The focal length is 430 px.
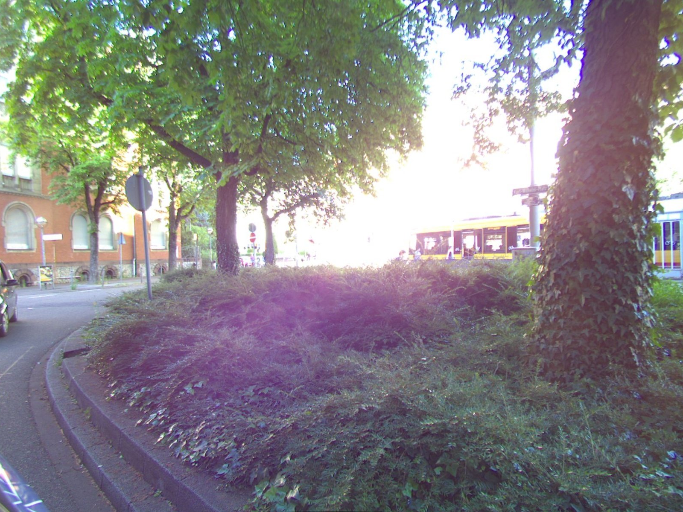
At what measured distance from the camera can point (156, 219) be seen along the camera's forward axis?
3416 cm

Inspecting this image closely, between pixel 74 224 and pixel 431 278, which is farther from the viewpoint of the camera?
pixel 74 224

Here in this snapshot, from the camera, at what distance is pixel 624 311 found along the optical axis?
10.0ft

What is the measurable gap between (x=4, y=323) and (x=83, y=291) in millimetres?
15142

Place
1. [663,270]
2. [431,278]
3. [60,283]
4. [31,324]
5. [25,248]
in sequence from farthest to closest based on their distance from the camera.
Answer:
[60,283] → [25,248] → [31,324] → [431,278] → [663,270]

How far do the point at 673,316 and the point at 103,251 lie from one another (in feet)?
109

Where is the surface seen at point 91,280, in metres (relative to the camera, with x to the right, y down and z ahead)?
(-14.96, 1.40, 25.32)

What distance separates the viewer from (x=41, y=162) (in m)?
25.4

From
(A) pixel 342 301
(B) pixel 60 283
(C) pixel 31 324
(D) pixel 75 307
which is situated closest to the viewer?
(A) pixel 342 301

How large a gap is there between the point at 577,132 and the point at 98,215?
2794cm

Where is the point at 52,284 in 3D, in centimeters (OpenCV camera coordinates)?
(-1538, 149, 2251)

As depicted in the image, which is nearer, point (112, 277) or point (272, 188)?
point (272, 188)

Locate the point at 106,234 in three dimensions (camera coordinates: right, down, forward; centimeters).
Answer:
(-1693, -152, 3047)

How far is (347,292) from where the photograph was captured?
607 cm

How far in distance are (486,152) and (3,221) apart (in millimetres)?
25648

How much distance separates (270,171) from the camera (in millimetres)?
12488

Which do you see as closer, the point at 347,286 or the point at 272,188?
the point at 347,286

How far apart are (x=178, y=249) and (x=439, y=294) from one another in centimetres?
3404

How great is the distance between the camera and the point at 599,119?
3146 mm

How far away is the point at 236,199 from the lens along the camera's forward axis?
1385cm

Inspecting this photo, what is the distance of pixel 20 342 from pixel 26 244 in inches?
818

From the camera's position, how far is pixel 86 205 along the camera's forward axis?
81.5 feet

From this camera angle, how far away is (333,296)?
20.1 ft
